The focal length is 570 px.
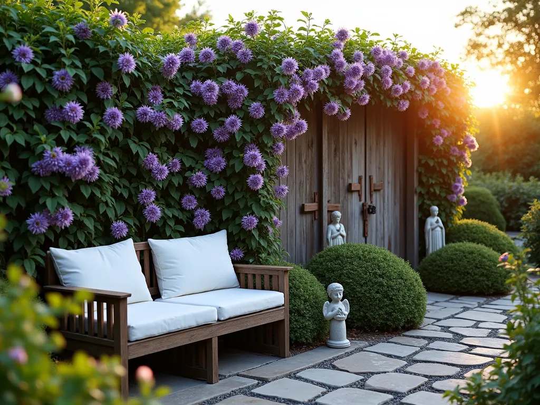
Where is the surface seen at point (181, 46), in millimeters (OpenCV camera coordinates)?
(-690, -1221, 4418)

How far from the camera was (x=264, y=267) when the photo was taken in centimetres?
415

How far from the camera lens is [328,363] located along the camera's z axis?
392 cm

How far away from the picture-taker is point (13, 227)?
3344 mm

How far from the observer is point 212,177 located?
14.7ft

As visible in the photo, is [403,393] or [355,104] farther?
[355,104]

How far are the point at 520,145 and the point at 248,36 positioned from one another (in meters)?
19.2

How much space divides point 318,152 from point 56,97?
3124 millimetres

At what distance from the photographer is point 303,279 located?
4.46 metres

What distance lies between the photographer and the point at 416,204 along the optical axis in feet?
24.9

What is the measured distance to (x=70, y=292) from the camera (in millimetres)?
3201

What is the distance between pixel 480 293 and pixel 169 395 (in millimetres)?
4424

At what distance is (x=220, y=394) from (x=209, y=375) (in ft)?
0.83

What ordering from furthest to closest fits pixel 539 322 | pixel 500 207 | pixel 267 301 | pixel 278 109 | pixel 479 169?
pixel 479 169 → pixel 500 207 → pixel 278 109 → pixel 267 301 → pixel 539 322

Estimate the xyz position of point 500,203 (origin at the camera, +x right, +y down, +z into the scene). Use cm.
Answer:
(588, 3, 1441)

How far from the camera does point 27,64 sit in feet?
10.7

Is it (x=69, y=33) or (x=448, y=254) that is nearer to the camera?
(x=69, y=33)

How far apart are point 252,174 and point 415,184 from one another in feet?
12.2

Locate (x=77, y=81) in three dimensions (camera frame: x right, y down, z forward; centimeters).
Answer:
(-121, -76, 356)

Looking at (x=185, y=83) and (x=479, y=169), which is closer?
(x=185, y=83)

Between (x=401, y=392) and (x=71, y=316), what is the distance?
197 centimetres

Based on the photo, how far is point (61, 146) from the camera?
137 inches

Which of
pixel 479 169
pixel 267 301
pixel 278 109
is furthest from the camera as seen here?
pixel 479 169
